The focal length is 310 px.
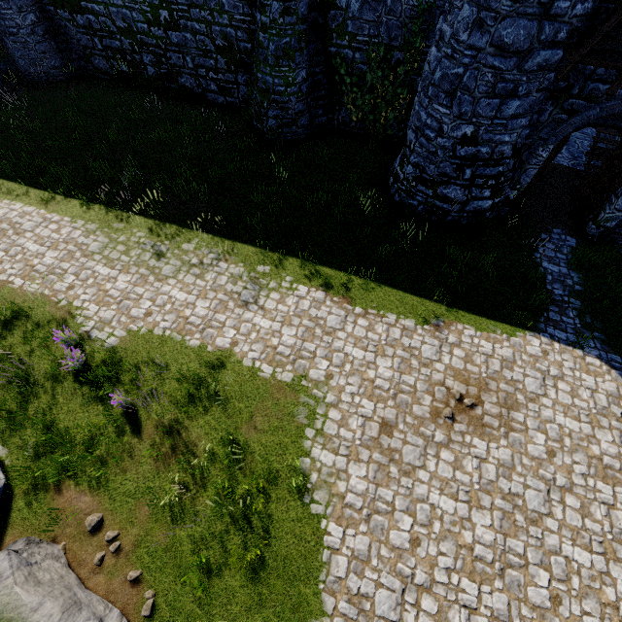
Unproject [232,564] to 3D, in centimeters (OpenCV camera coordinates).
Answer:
(-157, 508, 624)

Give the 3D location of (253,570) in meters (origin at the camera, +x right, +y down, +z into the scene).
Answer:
(-1.15, 5.17, 6.20)

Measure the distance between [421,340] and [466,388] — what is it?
5.47ft

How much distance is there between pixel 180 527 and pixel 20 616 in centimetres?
245

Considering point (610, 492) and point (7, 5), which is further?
point (7, 5)

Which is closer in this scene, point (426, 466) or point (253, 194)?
point (426, 466)

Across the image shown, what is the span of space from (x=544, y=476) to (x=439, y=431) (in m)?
2.43

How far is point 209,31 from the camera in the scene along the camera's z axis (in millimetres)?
13039

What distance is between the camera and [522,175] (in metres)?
10.4

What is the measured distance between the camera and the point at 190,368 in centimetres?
795

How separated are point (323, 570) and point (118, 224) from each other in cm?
1183

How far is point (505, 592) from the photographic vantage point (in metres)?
6.12

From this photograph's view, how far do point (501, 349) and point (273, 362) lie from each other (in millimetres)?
6388

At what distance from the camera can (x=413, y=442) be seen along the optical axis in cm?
746

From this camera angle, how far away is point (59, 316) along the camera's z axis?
898cm

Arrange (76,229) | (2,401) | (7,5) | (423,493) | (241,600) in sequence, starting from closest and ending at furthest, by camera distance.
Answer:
1. (241,600)
2. (423,493)
3. (2,401)
4. (76,229)
5. (7,5)

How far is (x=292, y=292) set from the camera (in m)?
9.59

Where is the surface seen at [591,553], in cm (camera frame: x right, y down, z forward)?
(583, 504, 647)

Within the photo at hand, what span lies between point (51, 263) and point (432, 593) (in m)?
13.4

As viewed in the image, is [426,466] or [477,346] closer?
[426,466]

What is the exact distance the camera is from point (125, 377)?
809cm

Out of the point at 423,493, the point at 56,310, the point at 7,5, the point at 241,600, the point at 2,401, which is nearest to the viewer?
the point at 241,600

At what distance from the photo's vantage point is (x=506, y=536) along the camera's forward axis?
6566mm
